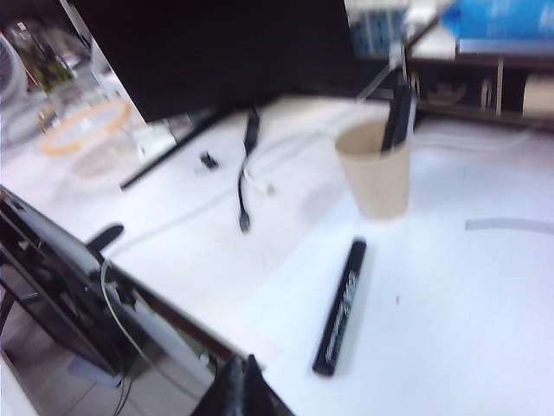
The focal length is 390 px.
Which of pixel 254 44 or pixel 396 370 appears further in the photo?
pixel 254 44

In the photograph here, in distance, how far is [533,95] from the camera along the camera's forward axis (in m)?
0.402

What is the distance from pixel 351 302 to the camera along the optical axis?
347 mm

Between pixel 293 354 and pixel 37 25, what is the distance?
1108 millimetres

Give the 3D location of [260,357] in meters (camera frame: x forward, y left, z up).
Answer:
(0.344, 0.018, -0.131)

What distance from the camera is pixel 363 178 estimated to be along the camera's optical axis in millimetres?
378

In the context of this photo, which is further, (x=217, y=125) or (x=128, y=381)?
(x=128, y=381)

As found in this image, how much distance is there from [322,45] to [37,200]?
55.4cm

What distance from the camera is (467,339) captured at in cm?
30.5

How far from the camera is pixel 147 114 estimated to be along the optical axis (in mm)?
669

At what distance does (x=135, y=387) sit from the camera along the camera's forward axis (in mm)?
1225

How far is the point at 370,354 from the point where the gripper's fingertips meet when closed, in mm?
250

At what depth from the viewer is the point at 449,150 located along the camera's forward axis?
18.84 inches

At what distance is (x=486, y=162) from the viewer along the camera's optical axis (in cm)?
44.5

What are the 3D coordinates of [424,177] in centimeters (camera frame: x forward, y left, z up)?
(45.7, -16.5, 3.4)

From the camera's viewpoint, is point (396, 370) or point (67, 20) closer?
point (396, 370)

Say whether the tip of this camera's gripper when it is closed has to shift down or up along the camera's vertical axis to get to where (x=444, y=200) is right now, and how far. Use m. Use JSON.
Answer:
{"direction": "up", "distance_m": 0.044}

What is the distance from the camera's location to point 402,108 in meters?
0.338

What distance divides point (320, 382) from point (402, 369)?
0.211 ft

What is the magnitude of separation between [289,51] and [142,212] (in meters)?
0.319

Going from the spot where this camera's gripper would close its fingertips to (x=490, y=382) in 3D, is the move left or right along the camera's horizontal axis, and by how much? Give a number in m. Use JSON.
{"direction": "right", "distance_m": 0.155}

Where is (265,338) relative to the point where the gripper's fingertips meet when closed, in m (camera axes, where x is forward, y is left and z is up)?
(0.261, 0.006, -0.082)

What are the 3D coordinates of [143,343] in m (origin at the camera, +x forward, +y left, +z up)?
(1.343, 0.471, -0.464)

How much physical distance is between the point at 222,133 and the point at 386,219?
0.374m

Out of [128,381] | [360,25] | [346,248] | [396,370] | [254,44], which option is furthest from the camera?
[128,381]

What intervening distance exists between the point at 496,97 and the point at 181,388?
3.710 ft

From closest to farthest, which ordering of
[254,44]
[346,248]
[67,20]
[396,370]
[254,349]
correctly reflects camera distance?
[396,370] → [254,349] → [346,248] → [254,44] → [67,20]
